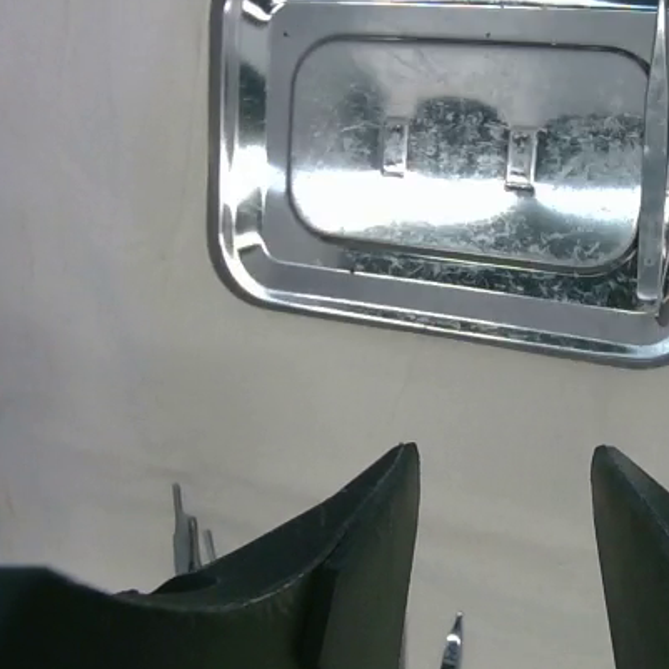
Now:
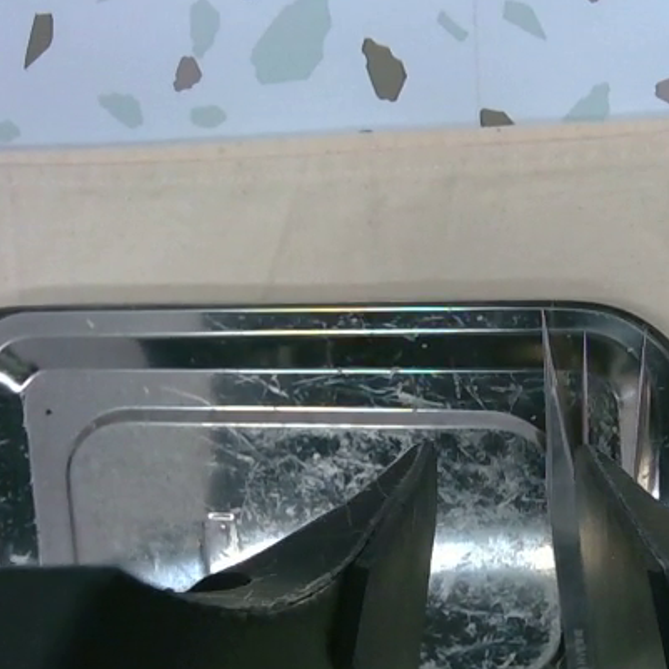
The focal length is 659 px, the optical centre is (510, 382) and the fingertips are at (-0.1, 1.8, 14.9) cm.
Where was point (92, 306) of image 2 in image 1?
out of view
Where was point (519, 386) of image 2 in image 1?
[636, 17]
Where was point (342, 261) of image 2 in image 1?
out of view
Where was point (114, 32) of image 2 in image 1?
out of view
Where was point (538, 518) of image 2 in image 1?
[633, 152]
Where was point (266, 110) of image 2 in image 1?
out of view
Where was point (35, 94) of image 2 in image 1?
out of view
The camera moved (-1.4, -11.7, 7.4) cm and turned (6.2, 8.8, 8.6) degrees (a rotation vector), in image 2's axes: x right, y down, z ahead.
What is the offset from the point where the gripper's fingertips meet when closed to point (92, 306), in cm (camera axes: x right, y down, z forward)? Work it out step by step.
Match in image 1: out of view, so can't triangulate
Depth by eye ≈ 21.1 cm
Right of the camera ≈ -13.6 cm
Down from the camera ≈ -2.5 cm
Offset = (right, down, depth) - fingertips = (-13.6, -2.5, 21.1) - (-0.1, 1.8, 14.9) = (-13.5, -4.3, 6.2) cm
Would closing now pinch that exact spot? no
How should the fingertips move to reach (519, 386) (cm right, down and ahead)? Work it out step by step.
Match in image 1: (636, 17)
Lens distortion: small
Without the rotation = (636, 17) rotated by (-6.2, -8.8, -8.6) degrees = (483, 102)
Disparity in y = 102 - 386 = -284 px
Pixels from centre = 102 - 382 = -280 px
Depth = (focal length · move down - pixels from centre · move ahead) / disparity = (659 · (-11.7) - (-280) · 7.4) / (-284) = (-7710.3 - (-2072)) / (-284) = -5638.3 / (-284) = 19.9 cm
Right of the camera = (x - centre x) · depth / focal length = (519 - 510) · 19.9 / 659 = 0.3 cm
Down from the camera = (y - centre y) · depth / focal length = (386 - 382) · 19.9 / 659 = 0.1 cm
Offset = (right, down, depth) - fingertips = (0.3, 0.1, 19.9) - (-0.1, 1.8, 14.9) = (0.4, -1.7, 5.0) cm
Would closing now pinch that exact spot? no
